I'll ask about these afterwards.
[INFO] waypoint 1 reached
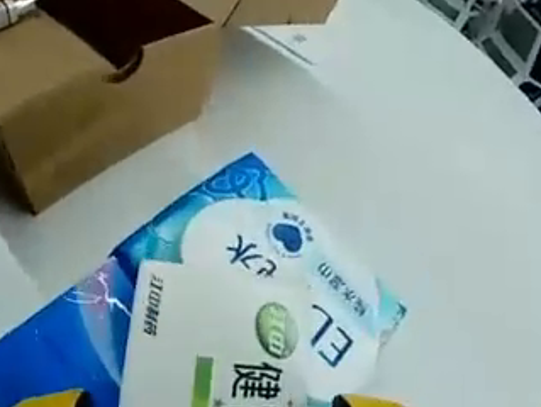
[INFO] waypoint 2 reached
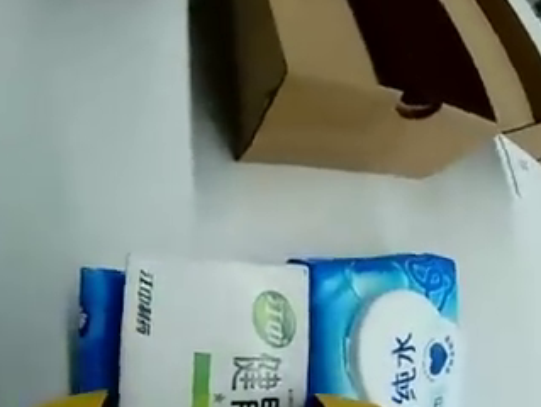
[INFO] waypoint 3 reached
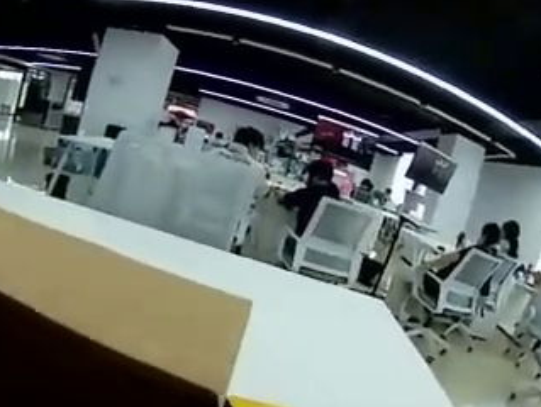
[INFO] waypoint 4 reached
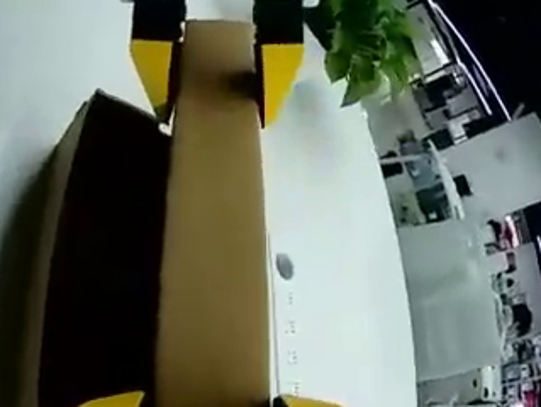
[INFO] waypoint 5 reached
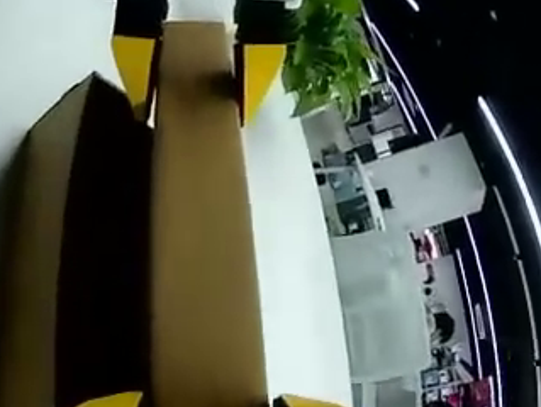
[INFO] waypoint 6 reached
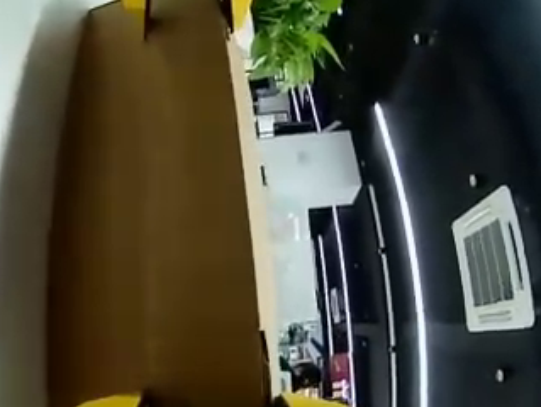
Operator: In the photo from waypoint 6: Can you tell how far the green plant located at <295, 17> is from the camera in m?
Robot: 0.728
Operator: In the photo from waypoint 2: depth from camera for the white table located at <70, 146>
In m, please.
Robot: 0.197
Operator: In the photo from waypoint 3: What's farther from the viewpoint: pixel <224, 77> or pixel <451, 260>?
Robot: pixel <224, 77>
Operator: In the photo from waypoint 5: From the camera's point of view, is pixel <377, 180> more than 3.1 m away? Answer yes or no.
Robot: yes
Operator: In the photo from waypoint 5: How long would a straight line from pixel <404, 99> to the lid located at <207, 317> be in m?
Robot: 6.363
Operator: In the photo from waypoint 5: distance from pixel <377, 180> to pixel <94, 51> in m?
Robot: 5.723
